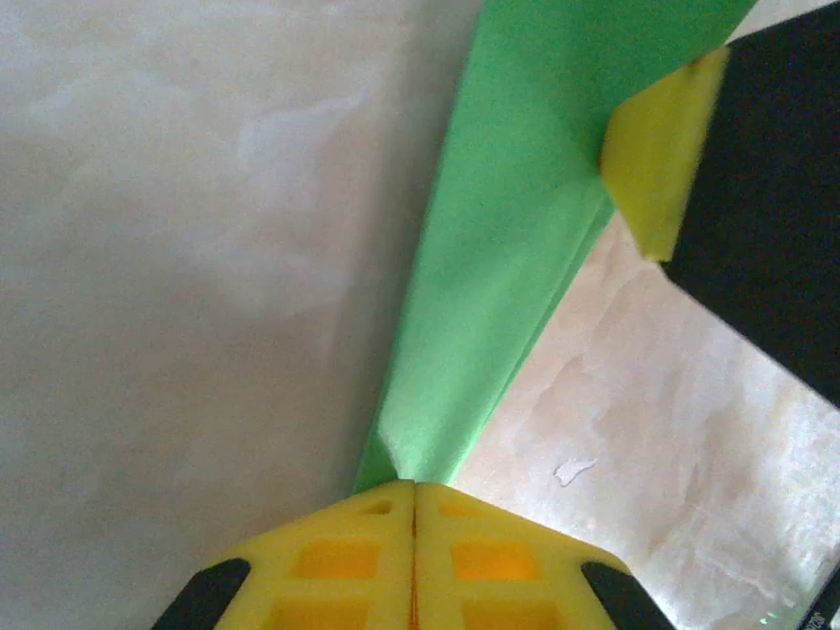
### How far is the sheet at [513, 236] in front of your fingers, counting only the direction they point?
approximately 2.6 centimetres

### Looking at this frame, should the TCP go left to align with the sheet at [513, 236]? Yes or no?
no

